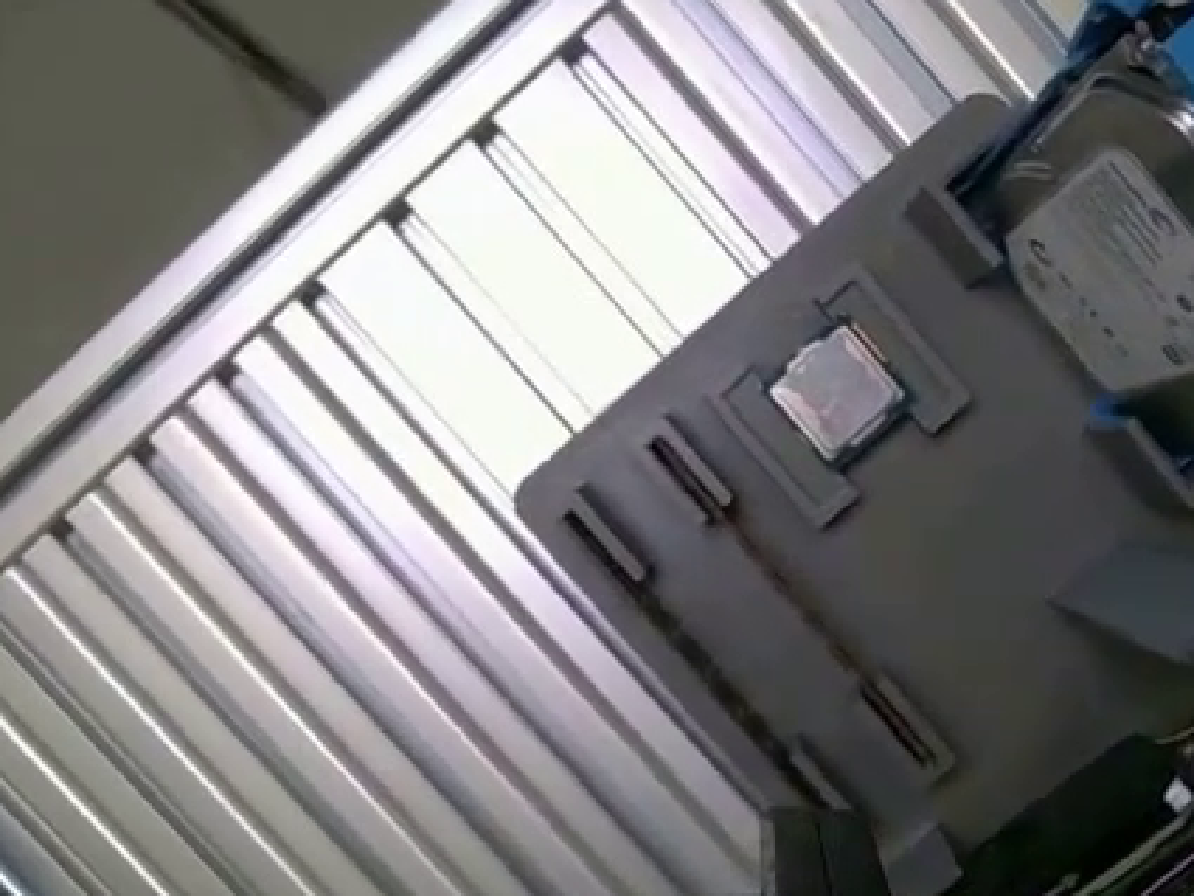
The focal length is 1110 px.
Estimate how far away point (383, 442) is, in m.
0.371
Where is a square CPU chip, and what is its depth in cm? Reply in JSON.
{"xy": [838, 394], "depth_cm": 34.8}
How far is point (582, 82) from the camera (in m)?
0.359
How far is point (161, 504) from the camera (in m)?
0.373
